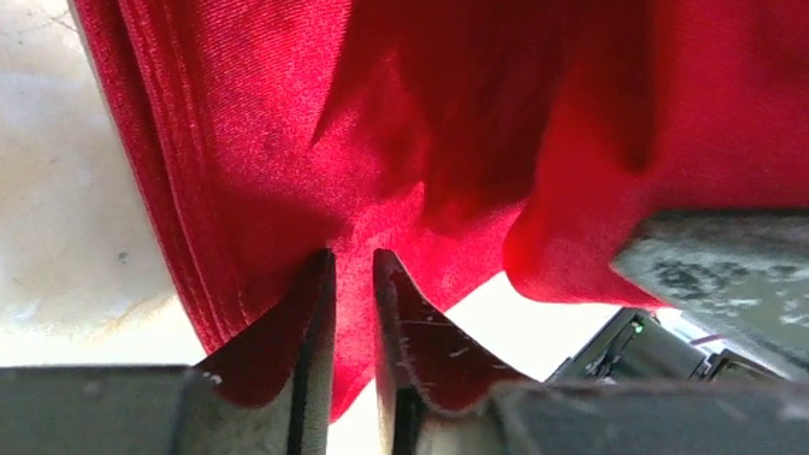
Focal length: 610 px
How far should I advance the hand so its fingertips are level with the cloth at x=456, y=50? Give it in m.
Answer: around 0.028 meters
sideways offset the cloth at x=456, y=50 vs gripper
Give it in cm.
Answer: right by 2.3 centimeters
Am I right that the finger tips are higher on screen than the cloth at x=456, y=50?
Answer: no
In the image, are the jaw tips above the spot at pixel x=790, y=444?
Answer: yes
